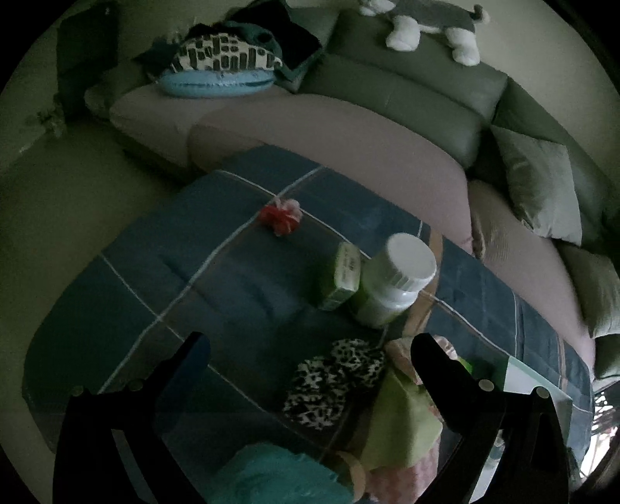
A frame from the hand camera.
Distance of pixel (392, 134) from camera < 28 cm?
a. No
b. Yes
a.
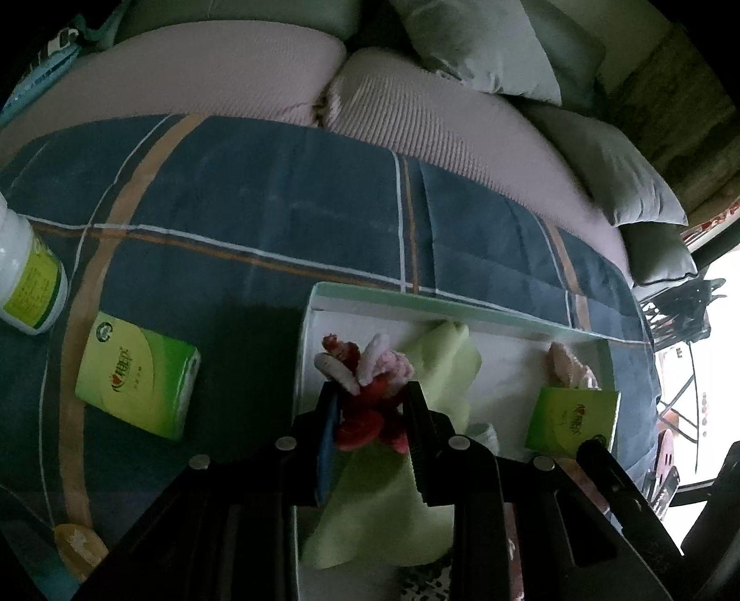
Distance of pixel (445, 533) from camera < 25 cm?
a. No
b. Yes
b.
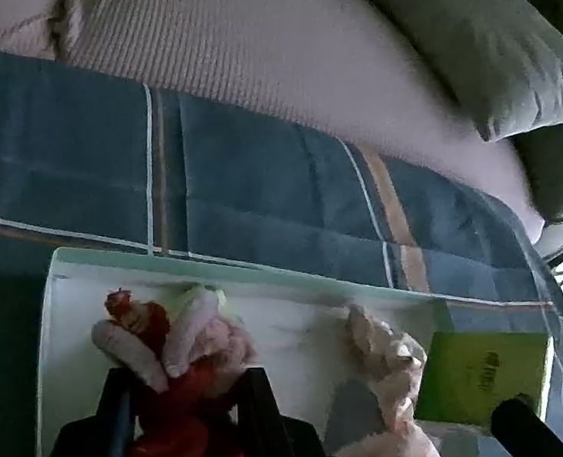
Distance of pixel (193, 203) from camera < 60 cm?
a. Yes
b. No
a.
